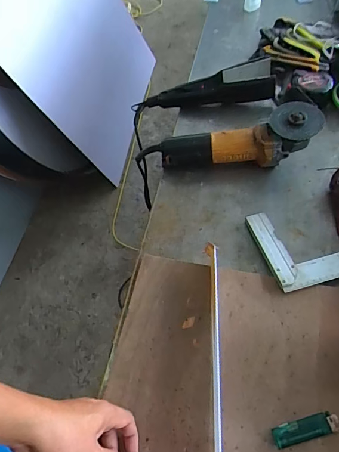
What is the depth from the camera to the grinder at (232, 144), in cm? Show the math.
Edges: (136, 163), (319, 109)
Real span across the line of sight: about 35.7 cm
Span in the image = sqrt((319 - 136)^2 + (163 - 109)^2) = 191 px
Focal length: about 360 px
Depth = focal length * real span / span in the image = 360 * 35.7 / 191 = 67.3 cm
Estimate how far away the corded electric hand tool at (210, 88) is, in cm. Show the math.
Edges: (143, 102), (275, 78)
Real span across the line of sight: about 28.1 cm
Span in the image = sqrt((275 - 143)^2 + (102 - 78)^2) = 134 px
Depth = focal length * real span / span in the image = 360 * 28.1 / 134 = 75.5 cm
